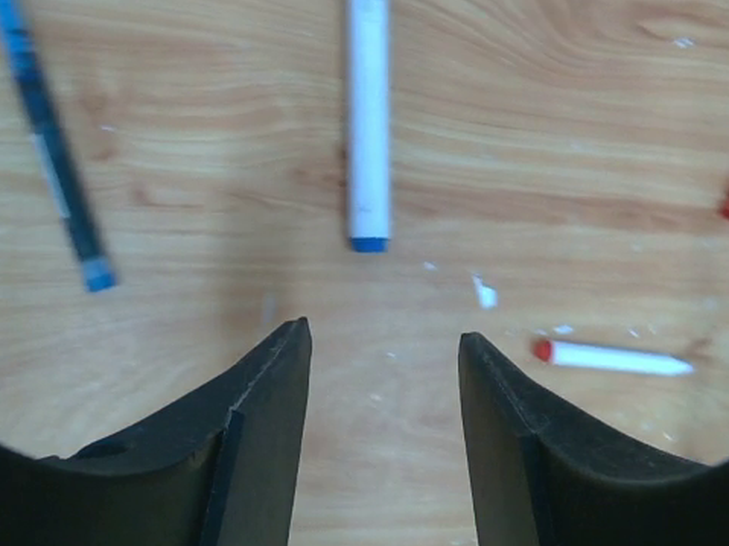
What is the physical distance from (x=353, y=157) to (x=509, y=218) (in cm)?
7.6

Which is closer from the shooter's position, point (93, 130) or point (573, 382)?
point (93, 130)

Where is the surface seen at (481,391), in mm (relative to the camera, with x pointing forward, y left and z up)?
(109, -22, -22)

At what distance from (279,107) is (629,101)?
163 millimetres

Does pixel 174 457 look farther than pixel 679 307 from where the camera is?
No

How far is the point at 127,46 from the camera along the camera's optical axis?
0.718 ft

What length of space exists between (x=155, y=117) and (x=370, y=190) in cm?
8.4

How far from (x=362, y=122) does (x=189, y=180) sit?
0.07 meters

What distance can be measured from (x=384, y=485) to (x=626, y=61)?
0.22 metres

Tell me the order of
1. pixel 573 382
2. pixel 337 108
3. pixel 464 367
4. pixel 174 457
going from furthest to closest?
pixel 573 382 > pixel 337 108 > pixel 464 367 > pixel 174 457

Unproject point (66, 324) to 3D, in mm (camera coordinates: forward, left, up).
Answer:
(216, 107, -19)

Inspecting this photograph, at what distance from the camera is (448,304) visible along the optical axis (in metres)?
0.25

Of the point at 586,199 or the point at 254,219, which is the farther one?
the point at 586,199

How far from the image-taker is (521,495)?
7.7 cm

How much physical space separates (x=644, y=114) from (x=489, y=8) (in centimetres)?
9.0

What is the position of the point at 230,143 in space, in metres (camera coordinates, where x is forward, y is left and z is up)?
(0.229, 0.051, 0.050)

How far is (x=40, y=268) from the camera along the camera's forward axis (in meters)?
0.21

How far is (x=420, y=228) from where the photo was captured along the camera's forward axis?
248 mm

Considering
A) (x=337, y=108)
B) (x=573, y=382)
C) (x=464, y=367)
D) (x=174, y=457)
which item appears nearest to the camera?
(x=174, y=457)

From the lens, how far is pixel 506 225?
258 mm

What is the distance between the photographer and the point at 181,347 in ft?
0.74

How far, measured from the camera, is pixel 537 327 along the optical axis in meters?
0.26

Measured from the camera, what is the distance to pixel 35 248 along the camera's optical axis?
0.699 feet
